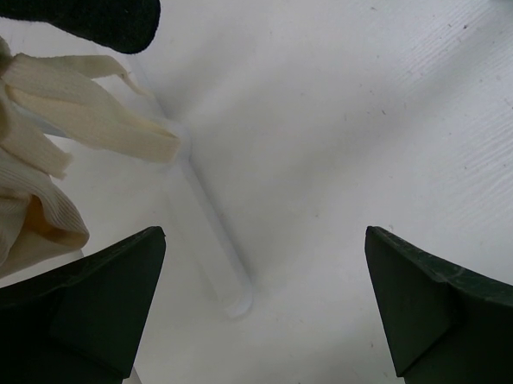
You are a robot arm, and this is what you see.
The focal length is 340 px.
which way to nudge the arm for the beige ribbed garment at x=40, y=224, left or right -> Left
